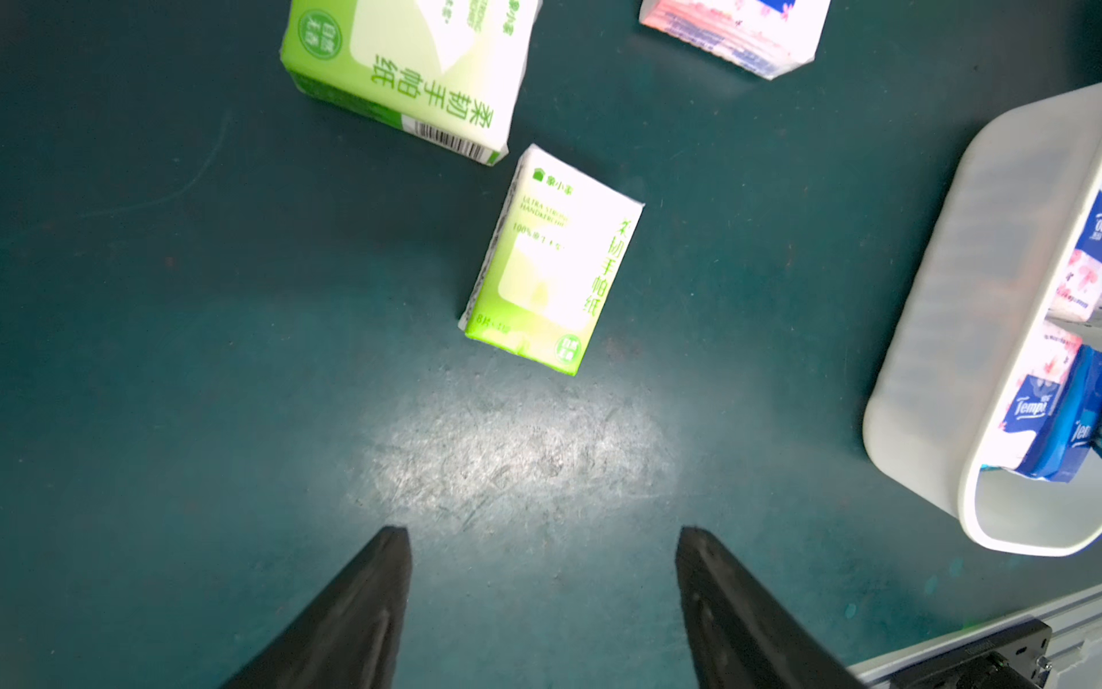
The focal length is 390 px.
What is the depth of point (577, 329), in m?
0.158
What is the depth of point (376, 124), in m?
0.148
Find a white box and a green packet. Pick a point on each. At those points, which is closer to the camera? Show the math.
White box: pixel (977, 311), depth ≈ 19.8 cm
Green packet: pixel (552, 262), depth ≈ 15.0 cm
Comparison: 15.0 < 19.8
Closer to the camera: green packet
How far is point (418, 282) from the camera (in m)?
0.164
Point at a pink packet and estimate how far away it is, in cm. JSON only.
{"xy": [733, 30], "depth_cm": 15.6}
